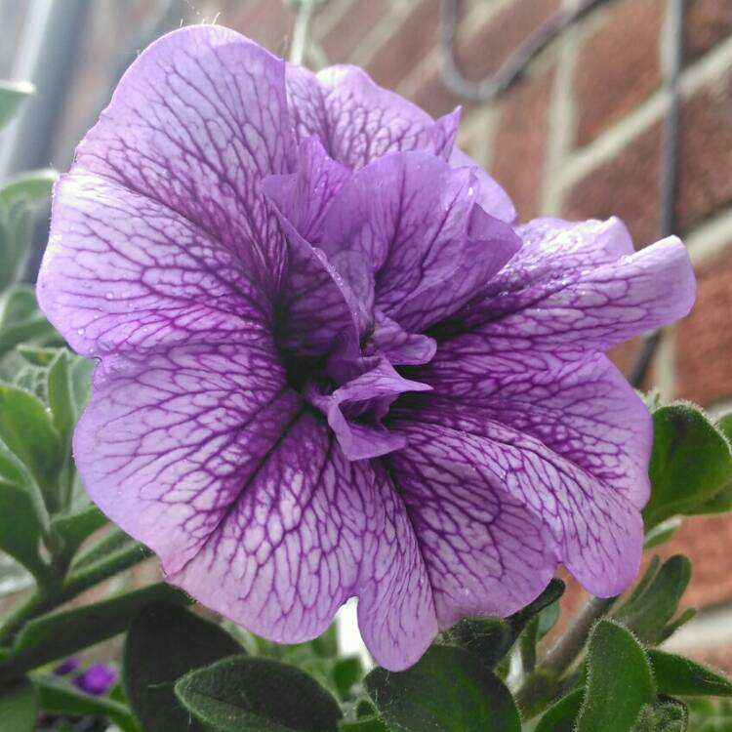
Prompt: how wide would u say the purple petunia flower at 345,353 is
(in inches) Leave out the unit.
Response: 3.4

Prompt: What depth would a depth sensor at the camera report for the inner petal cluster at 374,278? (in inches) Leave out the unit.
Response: 7.3

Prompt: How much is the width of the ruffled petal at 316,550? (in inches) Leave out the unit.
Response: 1.1

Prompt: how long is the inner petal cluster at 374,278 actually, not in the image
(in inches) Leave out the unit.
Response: 1.5

